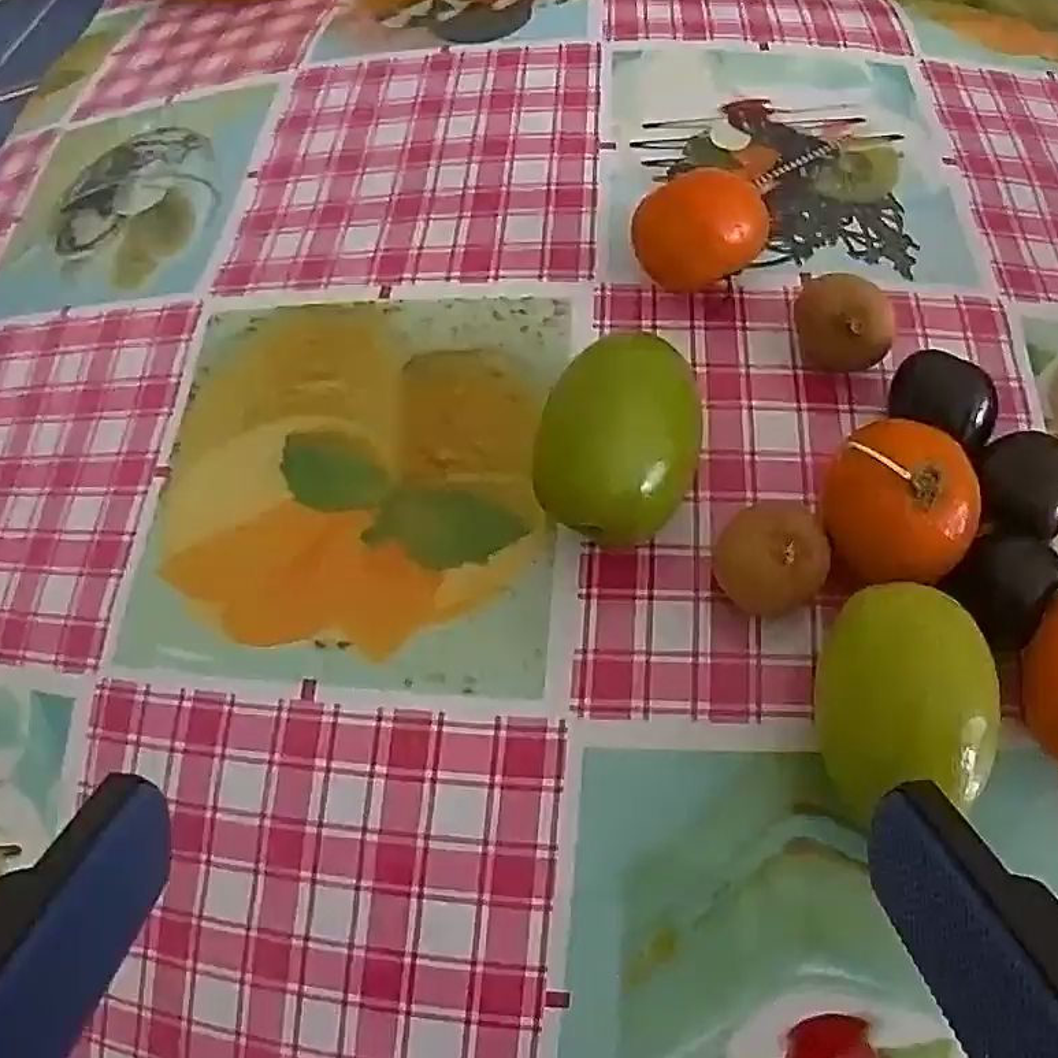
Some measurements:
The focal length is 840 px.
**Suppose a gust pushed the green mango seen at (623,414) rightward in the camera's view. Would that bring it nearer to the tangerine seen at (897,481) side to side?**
Yes

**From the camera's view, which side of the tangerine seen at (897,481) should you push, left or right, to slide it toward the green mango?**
Right

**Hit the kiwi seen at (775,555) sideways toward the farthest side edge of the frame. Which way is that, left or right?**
Left

